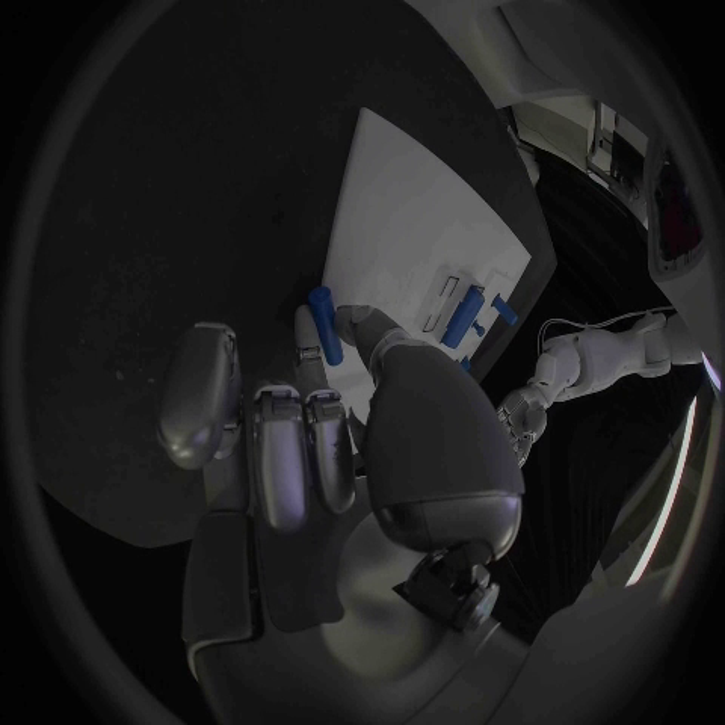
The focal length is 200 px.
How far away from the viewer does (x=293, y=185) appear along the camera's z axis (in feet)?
0.274

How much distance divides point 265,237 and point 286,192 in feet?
0.072

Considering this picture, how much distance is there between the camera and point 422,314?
20.3 cm

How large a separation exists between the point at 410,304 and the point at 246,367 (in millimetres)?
146

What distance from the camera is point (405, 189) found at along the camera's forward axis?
0.364 feet

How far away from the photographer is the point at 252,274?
10.1 centimetres

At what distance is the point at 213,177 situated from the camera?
6.2 cm

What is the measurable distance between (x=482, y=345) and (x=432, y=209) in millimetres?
363

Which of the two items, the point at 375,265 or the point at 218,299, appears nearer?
the point at 218,299

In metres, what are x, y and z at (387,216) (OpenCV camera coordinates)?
(0.020, -0.075, 0.118)

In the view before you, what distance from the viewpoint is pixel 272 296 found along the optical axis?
116mm

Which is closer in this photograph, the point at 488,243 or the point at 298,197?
the point at 298,197

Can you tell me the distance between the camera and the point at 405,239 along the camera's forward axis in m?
0.136

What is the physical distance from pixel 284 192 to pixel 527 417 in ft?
1.513

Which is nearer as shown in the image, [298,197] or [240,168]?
[240,168]

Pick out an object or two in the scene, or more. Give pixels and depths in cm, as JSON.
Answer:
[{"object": "blue peg", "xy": [325, 322], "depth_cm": 13.0}]

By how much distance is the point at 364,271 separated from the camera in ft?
0.447

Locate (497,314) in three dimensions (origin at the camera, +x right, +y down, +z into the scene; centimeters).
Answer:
(27.6, -7.3, 33.9)
